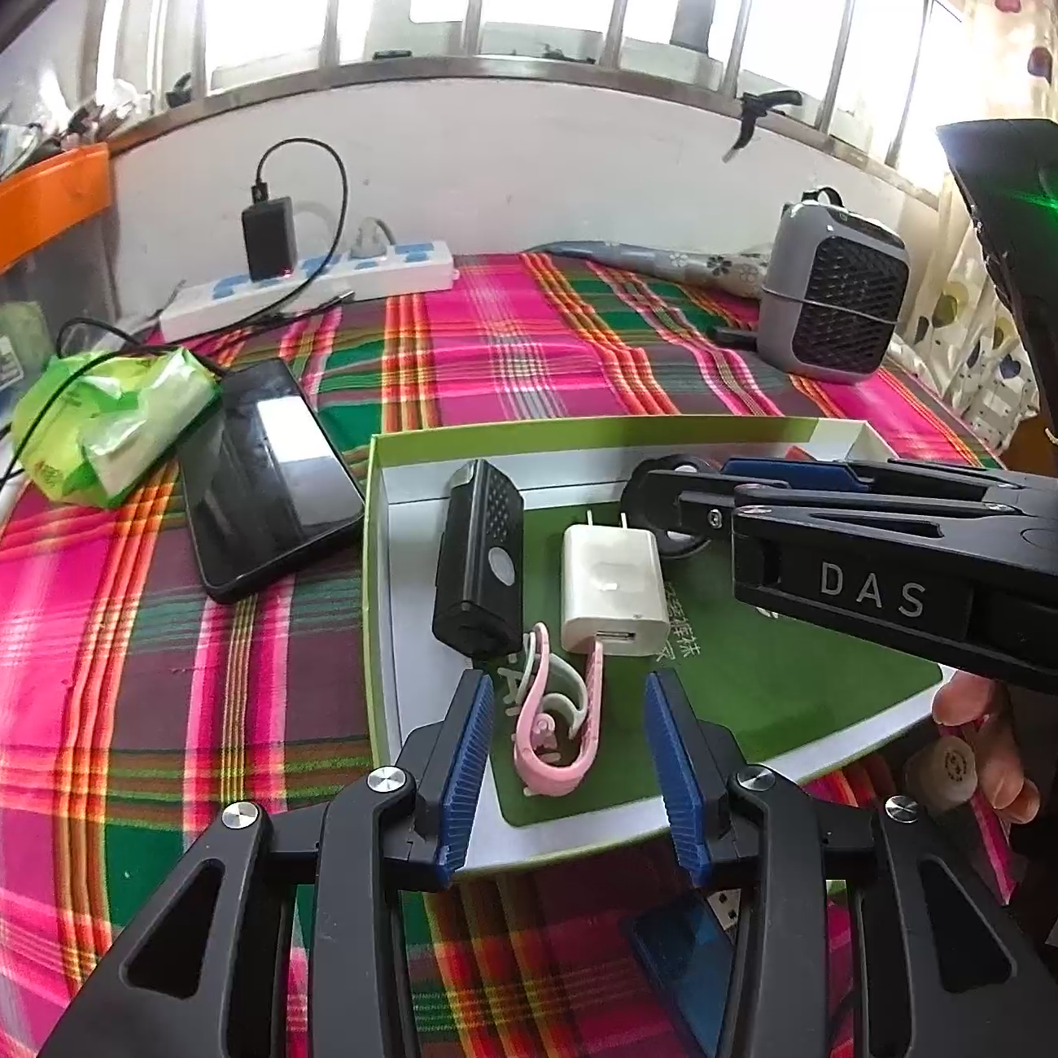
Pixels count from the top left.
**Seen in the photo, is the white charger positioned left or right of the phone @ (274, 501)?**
right

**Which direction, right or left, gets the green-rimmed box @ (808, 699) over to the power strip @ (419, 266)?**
left

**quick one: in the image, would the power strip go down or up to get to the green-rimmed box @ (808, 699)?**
down

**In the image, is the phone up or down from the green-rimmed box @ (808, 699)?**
up

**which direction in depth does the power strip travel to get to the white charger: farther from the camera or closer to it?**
closer

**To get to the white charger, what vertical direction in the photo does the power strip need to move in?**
down

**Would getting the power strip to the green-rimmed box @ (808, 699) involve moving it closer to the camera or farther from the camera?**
closer

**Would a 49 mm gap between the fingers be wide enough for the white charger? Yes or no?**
yes

